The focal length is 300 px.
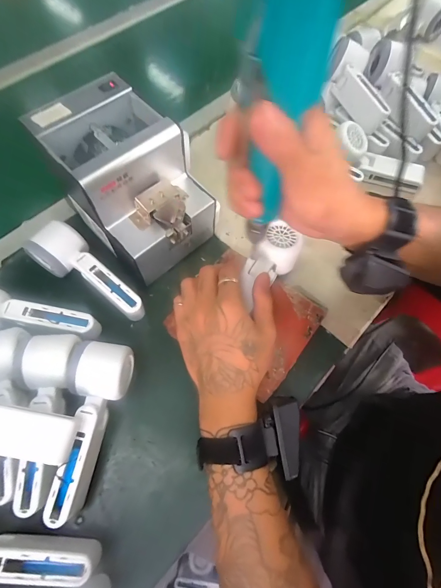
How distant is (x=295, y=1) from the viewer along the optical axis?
0.458 ft

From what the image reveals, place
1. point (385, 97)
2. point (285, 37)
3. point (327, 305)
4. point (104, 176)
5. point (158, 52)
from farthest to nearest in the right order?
point (158, 52) → point (385, 97) → point (327, 305) → point (104, 176) → point (285, 37)

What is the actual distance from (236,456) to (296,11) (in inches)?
11.65

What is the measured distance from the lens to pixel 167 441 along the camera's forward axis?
33.9 centimetres

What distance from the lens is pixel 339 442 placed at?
44.0cm

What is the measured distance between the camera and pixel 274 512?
0.820 ft

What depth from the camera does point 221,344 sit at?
0.28 metres

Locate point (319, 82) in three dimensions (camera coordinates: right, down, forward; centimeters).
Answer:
(6.1, -12.9, 18.4)

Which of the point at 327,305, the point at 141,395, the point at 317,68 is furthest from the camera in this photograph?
the point at 327,305

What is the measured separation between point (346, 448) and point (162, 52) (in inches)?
39.07

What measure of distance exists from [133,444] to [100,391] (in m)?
0.07

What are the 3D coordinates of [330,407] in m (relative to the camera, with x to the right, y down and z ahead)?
(0.182, 0.188, 0.497)

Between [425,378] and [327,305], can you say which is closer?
[327,305]

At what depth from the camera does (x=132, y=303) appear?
353mm

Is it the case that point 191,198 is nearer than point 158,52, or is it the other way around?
point 191,198

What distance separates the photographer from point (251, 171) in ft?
0.72

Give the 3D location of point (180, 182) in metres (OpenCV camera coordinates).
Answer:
(-0.049, -0.137, 0.369)

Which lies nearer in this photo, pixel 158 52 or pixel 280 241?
pixel 280 241

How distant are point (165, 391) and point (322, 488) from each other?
0.846ft

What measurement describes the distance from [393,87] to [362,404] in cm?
47.7

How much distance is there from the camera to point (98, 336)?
36.5 cm

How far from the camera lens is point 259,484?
252 mm
